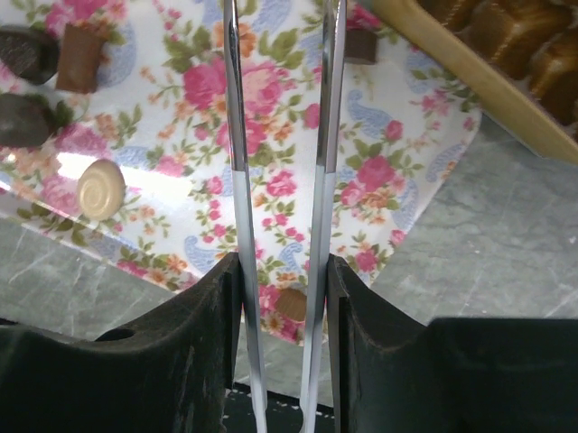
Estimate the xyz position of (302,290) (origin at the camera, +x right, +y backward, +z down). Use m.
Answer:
(0.010, -0.293, 0.056)

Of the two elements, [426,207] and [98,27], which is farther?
[426,207]

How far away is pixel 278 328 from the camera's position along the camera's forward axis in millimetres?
294

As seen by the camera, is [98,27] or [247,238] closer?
[247,238]

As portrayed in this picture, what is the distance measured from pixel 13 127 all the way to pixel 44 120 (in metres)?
0.01

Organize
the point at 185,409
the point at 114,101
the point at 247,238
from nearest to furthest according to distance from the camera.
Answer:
the point at 185,409 → the point at 247,238 → the point at 114,101

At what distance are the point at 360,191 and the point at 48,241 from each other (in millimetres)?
216

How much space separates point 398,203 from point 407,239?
3.1 centimetres

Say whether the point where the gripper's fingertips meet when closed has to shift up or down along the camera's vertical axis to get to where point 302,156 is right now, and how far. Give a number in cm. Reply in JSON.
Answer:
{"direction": "up", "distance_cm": 5.7}

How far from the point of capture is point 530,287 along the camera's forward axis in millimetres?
311

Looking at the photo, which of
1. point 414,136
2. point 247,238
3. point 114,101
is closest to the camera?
point 247,238

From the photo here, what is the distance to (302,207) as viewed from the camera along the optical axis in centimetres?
27.0

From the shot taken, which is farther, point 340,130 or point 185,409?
point 340,130

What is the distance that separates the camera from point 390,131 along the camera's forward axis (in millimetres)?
257

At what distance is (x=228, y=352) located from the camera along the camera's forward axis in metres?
0.11

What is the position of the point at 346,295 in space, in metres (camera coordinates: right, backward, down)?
(0.015, -0.099, 0.020)

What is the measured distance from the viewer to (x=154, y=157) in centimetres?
25.2

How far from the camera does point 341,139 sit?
256mm

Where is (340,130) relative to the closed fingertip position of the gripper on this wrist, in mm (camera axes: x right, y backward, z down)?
(34, -106, -74)

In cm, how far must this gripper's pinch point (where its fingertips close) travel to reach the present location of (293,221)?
12.5

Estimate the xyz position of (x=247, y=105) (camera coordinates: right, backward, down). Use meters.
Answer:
(-0.026, -0.245, -0.069)

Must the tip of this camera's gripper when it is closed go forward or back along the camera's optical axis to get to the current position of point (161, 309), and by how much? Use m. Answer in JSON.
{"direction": "back", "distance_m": 0.056}

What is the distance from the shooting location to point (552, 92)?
0.24 m

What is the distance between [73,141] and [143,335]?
0.702 ft

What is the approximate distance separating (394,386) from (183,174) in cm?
22.8

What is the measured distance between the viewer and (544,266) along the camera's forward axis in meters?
0.31

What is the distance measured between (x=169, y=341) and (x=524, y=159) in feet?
0.94
